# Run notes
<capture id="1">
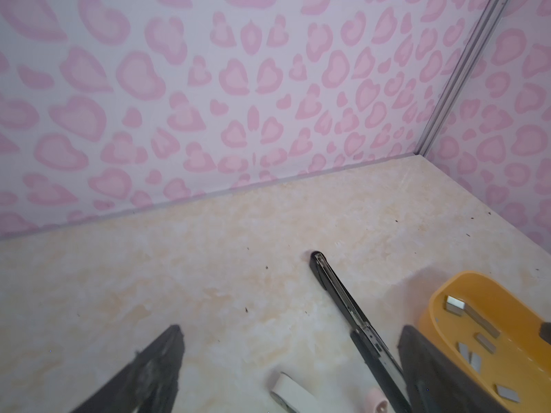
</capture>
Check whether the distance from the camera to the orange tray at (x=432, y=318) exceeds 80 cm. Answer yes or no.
No.
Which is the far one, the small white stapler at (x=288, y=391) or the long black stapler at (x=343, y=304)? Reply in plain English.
The long black stapler lies farther out.
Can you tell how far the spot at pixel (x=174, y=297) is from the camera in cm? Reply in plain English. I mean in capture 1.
Somewhere near 39.8 cm.
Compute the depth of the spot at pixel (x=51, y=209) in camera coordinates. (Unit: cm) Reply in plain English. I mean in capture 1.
It's 49.2 cm away.
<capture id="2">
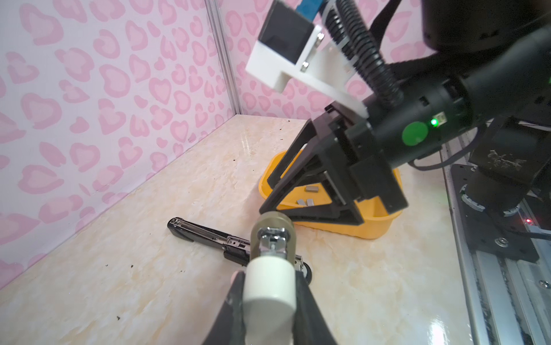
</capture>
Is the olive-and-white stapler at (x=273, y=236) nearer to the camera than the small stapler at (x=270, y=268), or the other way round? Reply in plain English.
Looks like the small stapler.
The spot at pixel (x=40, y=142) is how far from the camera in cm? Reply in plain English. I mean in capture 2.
About 40.5 cm.
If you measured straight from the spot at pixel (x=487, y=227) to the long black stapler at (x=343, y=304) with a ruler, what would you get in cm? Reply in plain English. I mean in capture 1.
Somewhere around 45.3 cm.
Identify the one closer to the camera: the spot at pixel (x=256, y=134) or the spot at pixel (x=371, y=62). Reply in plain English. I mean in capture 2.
The spot at pixel (x=371, y=62) is closer to the camera.
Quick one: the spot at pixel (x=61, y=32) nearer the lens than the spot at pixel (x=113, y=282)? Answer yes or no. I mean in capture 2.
No.
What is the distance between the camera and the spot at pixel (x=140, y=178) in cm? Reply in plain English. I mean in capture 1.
I'd estimate 51.7 cm.
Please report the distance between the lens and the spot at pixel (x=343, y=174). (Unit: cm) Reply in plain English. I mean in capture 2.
12.4 cm.
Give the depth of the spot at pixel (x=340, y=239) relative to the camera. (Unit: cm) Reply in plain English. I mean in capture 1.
Approximately 49.5 cm.
